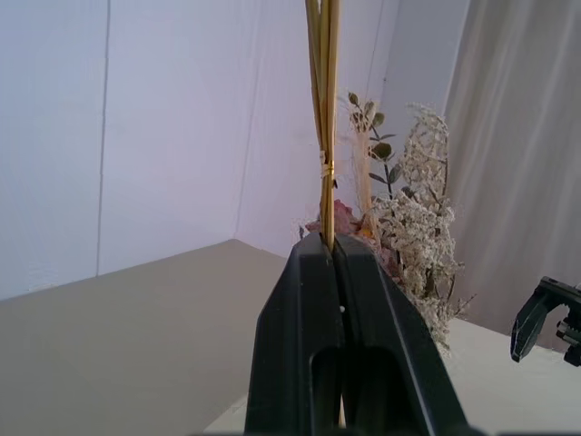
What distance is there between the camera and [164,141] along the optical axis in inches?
28.01

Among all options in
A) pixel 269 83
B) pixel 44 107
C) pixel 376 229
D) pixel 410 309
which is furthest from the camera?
pixel 269 83

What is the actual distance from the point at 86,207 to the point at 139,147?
14.6 cm

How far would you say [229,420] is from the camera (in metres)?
0.39

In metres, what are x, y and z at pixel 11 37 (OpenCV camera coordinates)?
(-0.370, -0.242, 0.465)

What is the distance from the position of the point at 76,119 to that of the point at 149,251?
11.67 inches

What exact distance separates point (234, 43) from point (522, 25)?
1.11 m

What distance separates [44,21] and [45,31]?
0.01 metres

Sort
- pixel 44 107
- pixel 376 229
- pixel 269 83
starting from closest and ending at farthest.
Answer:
pixel 376 229 → pixel 44 107 → pixel 269 83

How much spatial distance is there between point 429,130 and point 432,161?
19mm

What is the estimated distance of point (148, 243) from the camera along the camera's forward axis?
0.74m

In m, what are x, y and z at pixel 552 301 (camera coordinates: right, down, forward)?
(0.232, 0.072, 0.314)

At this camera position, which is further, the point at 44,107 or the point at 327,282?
the point at 44,107

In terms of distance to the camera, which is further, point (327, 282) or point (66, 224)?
point (66, 224)

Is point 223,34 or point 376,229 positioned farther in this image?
point 223,34

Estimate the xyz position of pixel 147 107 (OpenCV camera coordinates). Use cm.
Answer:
(-26.7, -21.0, 65.9)

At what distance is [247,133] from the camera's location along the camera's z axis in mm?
925

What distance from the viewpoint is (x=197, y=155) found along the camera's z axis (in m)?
0.80

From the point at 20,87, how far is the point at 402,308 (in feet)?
2.00

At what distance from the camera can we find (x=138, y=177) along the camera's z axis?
680 mm

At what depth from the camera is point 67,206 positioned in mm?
576

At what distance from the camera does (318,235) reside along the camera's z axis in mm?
91

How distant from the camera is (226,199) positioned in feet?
3.01
